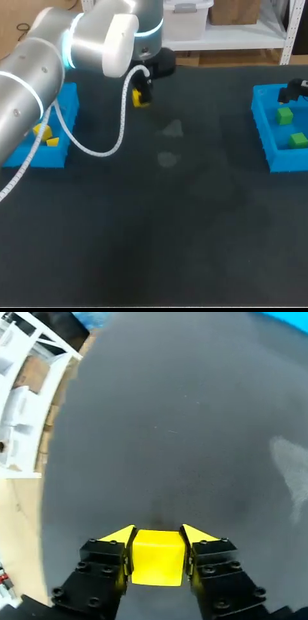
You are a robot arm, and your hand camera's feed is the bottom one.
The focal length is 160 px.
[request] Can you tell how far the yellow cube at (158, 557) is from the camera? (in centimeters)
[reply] I'd estimate 8.5cm.
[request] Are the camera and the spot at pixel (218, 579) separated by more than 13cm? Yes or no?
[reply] no
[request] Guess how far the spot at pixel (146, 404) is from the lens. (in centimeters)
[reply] It's 12.9cm away.
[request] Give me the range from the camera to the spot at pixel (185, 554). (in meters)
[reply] 0.085m or so.
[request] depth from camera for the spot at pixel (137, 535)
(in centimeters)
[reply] Its depth is about 9.8cm.
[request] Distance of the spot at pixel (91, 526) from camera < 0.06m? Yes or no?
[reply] no
